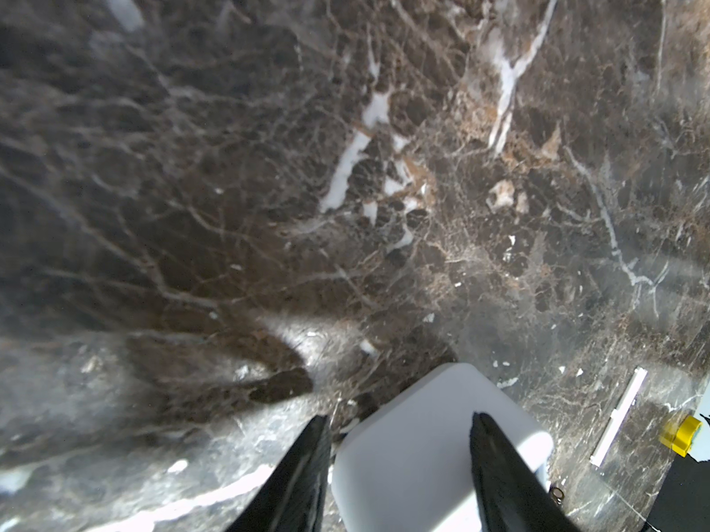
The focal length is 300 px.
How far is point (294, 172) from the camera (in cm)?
8.5
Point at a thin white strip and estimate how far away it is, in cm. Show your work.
Pixel: (617, 416)
Opposite edges: (593, 464), (641, 368)
Apparent span = sqrt((641 - 593)^2 + (464 - 368)^2) = 107 px
Real span ≈ 9.6 cm
Distance = focal length * real span / apparent span = 300 * 9.6 / 107 = 26.9 cm
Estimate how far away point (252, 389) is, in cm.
9.5
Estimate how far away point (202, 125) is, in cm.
7.2
